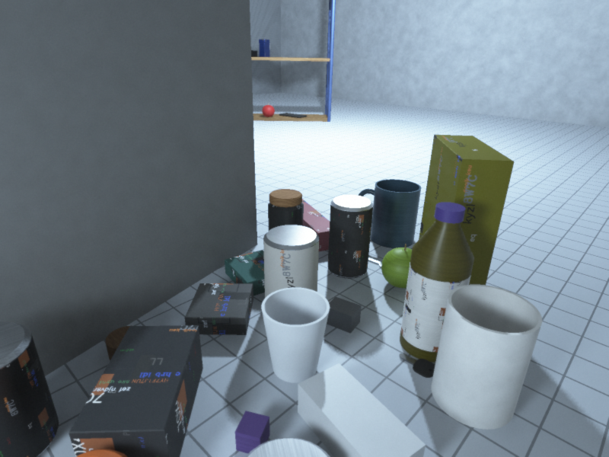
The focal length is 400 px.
So is the bottle at (435,280) further from the camera than 10 inches, would you say? (Y/N)
Answer: Y.
The spot at (78,297) or the spot at (164,222): which one is nearer the camera?
Answer: The spot at (78,297) is closest.
I'm trying to tell which is farther from the camera, the block at (343,314) or the spot at (189,397).
Answer: The block at (343,314) is further away.
From where this photo was taken, how far away is the spot at (447,385)?
Answer: Somewhere near 15.5 inches.
If I'm looking through this camera, how far away is the box at (221,308)?
Answer: 20.3 inches, roughly.
For the spot at (211,218) and the spot at (432,310), which is farther from the camera?
Answer: That would be the spot at (211,218).
